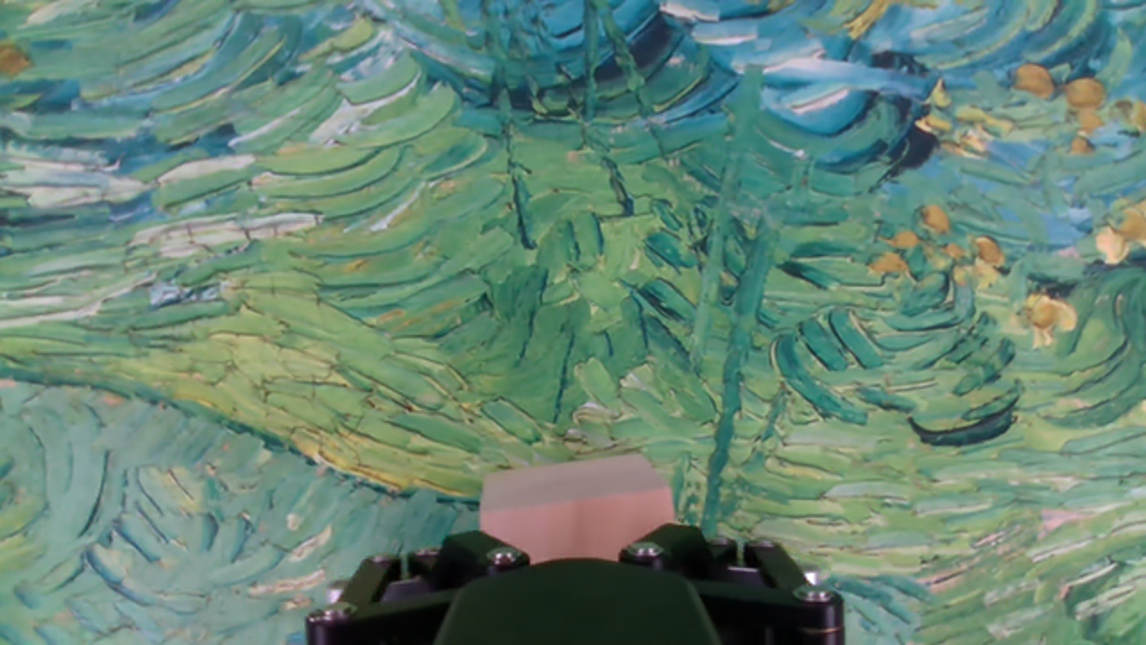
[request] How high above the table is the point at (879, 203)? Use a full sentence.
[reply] Measured up from the table, the point at (879, 203) is at 0 millimeters.
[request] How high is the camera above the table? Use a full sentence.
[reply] The camera is 299 millimeters above the table.
